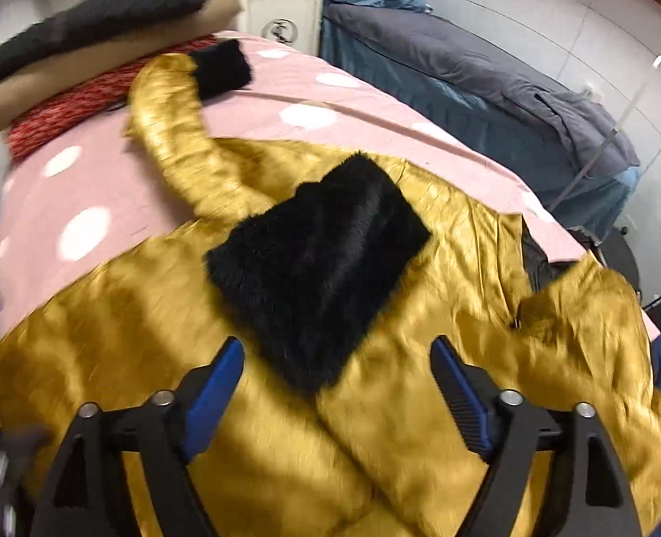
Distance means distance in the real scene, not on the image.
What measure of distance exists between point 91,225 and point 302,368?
33.7cm

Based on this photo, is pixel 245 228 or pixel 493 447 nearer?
pixel 493 447

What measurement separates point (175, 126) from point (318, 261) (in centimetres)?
24.7

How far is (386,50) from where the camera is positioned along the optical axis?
94.6 cm

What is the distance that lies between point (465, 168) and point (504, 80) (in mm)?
548

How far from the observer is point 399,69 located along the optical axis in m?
0.94

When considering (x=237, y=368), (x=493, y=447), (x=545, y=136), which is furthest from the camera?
(x=545, y=136)

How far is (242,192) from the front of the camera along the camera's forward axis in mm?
267

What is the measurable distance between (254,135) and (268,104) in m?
0.11

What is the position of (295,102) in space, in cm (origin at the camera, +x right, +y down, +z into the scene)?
(-6.5, -30.0, 46.1)

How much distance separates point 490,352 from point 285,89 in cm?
55.3

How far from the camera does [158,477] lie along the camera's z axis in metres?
0.04

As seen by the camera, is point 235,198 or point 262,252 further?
point 235,198

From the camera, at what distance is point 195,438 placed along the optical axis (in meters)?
0.06

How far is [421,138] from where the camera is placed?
448 millimetres

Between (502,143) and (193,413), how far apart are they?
0.97 metres

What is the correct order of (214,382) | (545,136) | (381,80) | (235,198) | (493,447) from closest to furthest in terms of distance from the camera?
(493,447) → (214,382) → (235,198) → (545,136) → (381,80)

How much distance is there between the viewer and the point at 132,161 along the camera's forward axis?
1.130 ft

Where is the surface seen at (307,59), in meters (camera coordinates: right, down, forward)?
(-0.063, -0.532, 0.597)

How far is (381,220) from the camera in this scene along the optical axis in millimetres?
223

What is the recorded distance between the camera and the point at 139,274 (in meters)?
0.22

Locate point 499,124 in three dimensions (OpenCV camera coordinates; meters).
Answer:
(0.517, -0.443, 0.694)

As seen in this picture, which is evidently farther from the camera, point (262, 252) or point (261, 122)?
point (261, 122)
